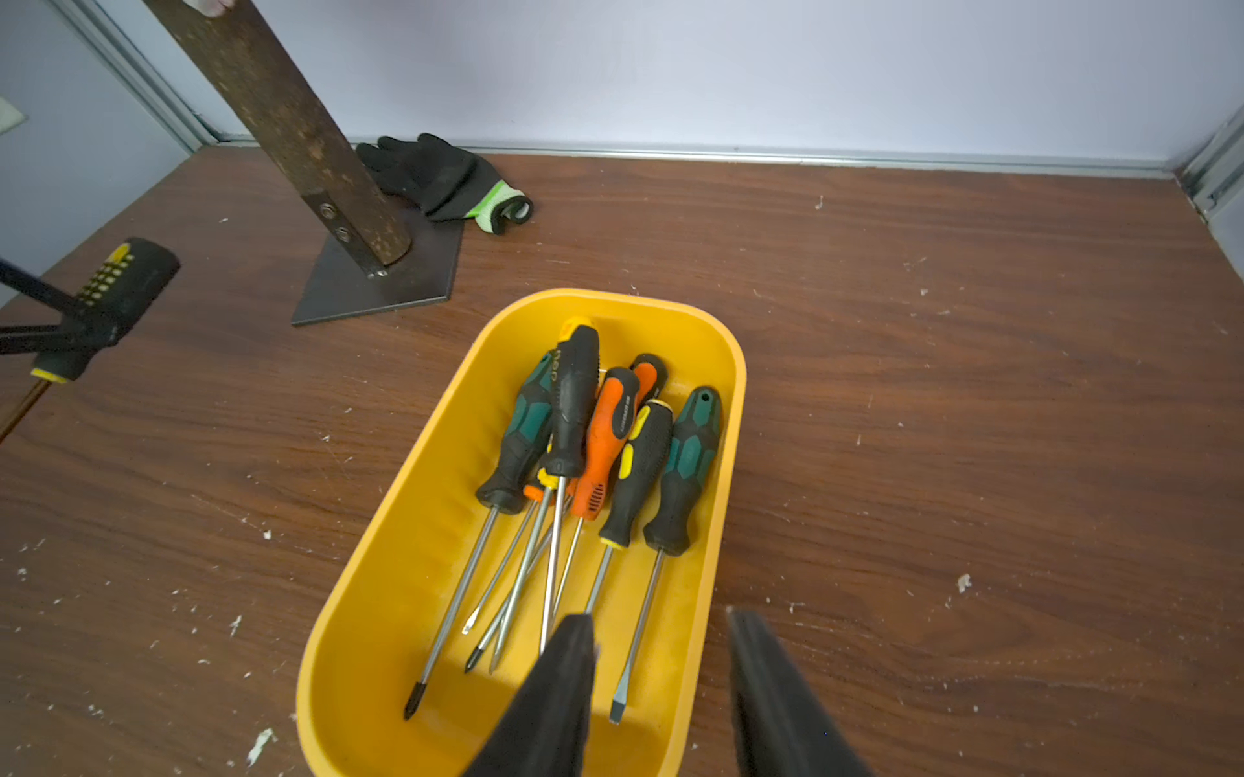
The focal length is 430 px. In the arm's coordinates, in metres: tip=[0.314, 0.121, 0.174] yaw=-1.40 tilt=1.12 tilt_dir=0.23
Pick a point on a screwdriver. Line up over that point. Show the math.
Screwdriver: at (697, 430)
Going straight down, the gripper lands at: (677, 698)
Gap right in the picture ≈ 0.019 m
Gap up in the picture ≈ 0.127 m
Picture right, in the arm's axes = (cos(yaw), sin(yaw)) = (cos(-1.40), sin(-1.40)) = (0.170, -0.985)
Picture up, in the arm's axes = (-sin(yaw), cos(yaw)) = (0.985, 0.170)
Move = gap right · picture right + gap up · picture up = 0.019 · (0.170, -0.985) + 0.127 · (0.985, 0.170) = (0.128, 0.003) m
New position = tip + move = (0.314, 0.121) + (0.128, 0.003) = (0.442, 0.124) m
Distance to move = √(0.128² + 0.003²) = 0.128 m
Lined up to begin with (within 0.02 m)? 0.128 ≥ 0.02, so no
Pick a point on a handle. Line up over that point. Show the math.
Handle: at (645, 449)
Going straight down, the gripper lands at: (677, 698)
Gap right in the picture ≈ -0.013 m
Gap up in the picture ≈ 0.113 m
Picture right, in the arm's axes = (cos(yaw), sin(yaw)) = (cos(-1.40), sin(-1.40)) = (0.170, -0.985)
Picture up, in the arm's axes = (-sin(yaw), cos(yaw)) = (0.985, 0.170)
Move = gap right · picture right + gap up · picture up = -0.013 · (0.170, -0.985) + 0.113 · (0.985, 0.170) = (0.109, 0.032) m
New position = tip + move = (0.314, 0.121) + (0.109, 0.032) = (0.423, 0.153) m
Distance to move = √(0.109² + 0.032²) = 0.114 m
Lined up to begin with (within 0.02 m)? 0.114 ≥ 0.02, so no
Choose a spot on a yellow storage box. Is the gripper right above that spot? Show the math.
Yellow storage box: at (373, 632)
Going straight down, the gripper lands at: (677, 698)
Gap right in the picture ≈ -0.147 m
Gap up in the picture ≈ 0.022 m
Picture right, in the arm's axes = (cos(yaw), sin(yaw)) = (cos(-1.40), sin(-1.40)) = (0.170, -0.985)
Picture up, in the arm's axes = (-sin(yaw), cos(yaw)) = (0.985, 0.170)
Move = gap right · picture right + gap up · picture up = -0.147 · (0.170, -0.985) + 0.022 · (0.985, 0.170) = (-0.003, 0.149) m
New position = tip + move = (0.314, 0.121) + (-0.003, 0.149) = (0.311, 0.270) m
Distance to move = √((-0.003)² + 0.149²) = 0.149 m
Lined up (within 0.02 m)? 0.149 ≥ 0.02, so no
